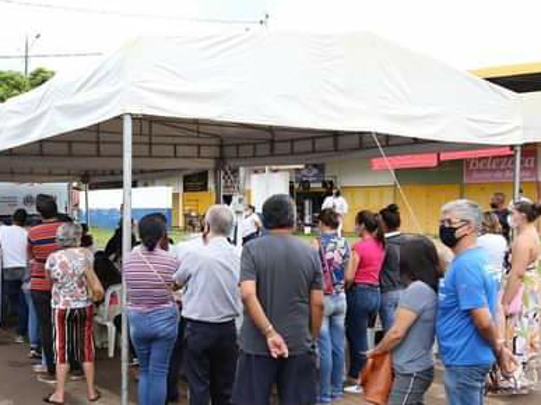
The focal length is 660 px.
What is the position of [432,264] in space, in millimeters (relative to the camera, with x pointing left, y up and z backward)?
(-906, -350, -3721)

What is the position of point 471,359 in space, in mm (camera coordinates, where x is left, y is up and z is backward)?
(-1062, -833, -3505)

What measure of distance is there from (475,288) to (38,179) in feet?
42.1

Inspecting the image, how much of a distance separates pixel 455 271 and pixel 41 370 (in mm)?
4937

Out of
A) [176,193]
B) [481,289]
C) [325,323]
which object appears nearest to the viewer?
[481,289]

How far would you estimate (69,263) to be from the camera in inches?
214

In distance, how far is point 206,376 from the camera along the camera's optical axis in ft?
14.7

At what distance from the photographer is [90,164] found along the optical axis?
1097cm

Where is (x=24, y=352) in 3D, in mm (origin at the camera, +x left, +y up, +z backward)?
(2967, -1812, -7727)

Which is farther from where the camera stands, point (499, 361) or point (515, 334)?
point (515, 334)

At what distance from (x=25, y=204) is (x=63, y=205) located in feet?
3.33

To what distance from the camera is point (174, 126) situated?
8964mm

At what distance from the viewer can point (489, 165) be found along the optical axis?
29890 mm

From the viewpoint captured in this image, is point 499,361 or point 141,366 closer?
point 499,361

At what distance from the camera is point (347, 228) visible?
34.2 m

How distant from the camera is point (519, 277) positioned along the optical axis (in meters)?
5.91

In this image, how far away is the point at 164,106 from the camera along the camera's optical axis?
493 centimetres

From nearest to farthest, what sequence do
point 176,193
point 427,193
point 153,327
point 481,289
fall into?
point 481,289, point 153,327, point 427,193, point 176,193

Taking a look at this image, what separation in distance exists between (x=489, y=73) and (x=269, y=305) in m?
27.6

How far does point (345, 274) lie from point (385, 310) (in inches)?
26.8

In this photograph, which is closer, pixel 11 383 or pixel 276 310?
pixel 276 310

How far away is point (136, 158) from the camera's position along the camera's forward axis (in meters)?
10.6

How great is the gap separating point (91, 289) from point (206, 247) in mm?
1543
